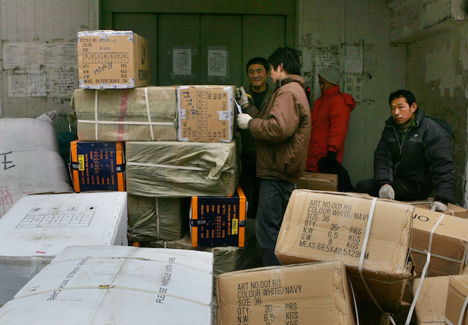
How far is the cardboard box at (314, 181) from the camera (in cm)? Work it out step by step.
Opposite edges: (298, 180), (337, 183)
Actual size ≈ 35.6 cm
Size in pixels = √((337 - 298)² + (183 - 180)²) = 39 px
Focal length ≈ 400 px
Distance from the camera = focal length × actual size / size in pixels = 400 × 35.6 / 39 = 365.1 cm
